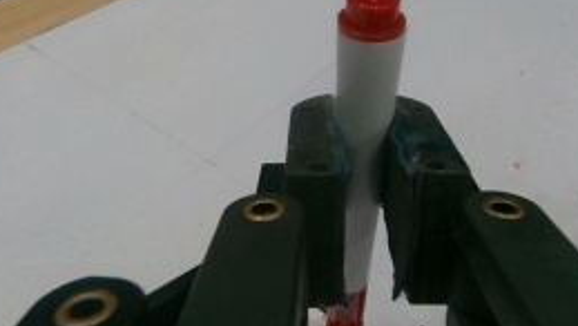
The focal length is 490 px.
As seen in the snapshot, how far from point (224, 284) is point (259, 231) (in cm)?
1.2

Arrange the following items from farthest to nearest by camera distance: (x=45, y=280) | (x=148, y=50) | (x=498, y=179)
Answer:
1. (x=148, y=50)
2. (x=498, y=179)
3. (x=45, y=280)

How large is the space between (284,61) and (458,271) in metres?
0.210

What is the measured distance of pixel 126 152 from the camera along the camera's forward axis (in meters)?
0.228

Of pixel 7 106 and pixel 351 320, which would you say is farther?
pixel 7 106

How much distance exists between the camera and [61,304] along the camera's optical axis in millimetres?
63

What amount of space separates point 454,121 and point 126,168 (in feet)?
0.511

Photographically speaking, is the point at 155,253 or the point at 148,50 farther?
the point at 148,50

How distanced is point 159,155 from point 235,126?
3.8 cm

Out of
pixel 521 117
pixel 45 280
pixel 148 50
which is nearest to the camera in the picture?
pixel 45 280

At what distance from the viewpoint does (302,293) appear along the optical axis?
0.064 m

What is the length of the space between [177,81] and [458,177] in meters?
0.209

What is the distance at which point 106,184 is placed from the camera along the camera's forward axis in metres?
0.215

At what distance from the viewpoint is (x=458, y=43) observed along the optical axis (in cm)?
28.1

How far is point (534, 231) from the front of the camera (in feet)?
0.226

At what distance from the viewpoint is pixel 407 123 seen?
0.313 feet

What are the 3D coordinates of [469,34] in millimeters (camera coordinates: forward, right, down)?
(288, 111, -79)

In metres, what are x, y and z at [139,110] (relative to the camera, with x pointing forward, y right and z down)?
(0.248, -0.074, -0.026)

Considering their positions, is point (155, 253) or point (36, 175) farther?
point (36, 175)

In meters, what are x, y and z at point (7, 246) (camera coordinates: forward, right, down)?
(0.195, -0.107, 0.032)

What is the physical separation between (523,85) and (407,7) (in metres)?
0.097

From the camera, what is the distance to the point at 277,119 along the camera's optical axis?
24.0cm

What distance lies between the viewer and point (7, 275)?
18.6 cm
